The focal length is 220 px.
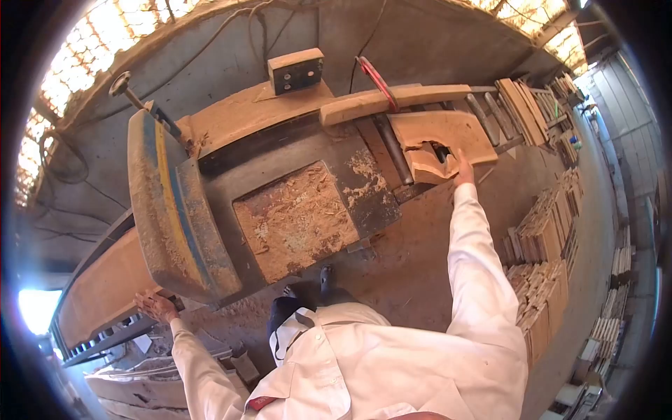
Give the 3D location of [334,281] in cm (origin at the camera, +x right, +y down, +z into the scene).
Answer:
(-6.0, 44.3, 151.4)

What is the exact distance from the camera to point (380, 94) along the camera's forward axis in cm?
61.6

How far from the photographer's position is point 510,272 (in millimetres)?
1644

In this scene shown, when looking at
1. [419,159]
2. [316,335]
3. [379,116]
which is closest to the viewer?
[316,335]

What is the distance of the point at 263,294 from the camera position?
138.8 centimetres

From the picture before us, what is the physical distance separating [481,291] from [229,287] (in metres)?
0.519

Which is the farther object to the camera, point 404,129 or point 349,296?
point 349,296

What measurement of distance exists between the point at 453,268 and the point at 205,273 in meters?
0.554

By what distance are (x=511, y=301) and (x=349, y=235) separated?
1.569 feet

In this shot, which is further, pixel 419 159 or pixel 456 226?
pixel 419 159

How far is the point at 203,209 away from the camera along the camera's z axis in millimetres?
447

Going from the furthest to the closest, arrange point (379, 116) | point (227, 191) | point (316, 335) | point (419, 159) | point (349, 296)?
point (349, 296) → point (379, 116) → point (419, 159) → point (227, 191) → point (316, 335)

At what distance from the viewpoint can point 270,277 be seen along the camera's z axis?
0.581m

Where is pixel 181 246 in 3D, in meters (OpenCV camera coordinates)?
(-0.334, 0.053, 0.350)

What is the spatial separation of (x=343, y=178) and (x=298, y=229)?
206 millimetres

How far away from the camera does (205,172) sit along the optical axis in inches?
21.71

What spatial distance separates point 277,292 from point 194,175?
115.6 cm

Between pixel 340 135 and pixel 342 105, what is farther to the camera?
pixel 340 135

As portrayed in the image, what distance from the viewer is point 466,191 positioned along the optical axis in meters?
0.517

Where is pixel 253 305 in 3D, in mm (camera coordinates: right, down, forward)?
(-646, 617, 1384)

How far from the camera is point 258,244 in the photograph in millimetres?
588

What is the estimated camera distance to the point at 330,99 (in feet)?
2.222

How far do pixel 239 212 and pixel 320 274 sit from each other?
3.252ft
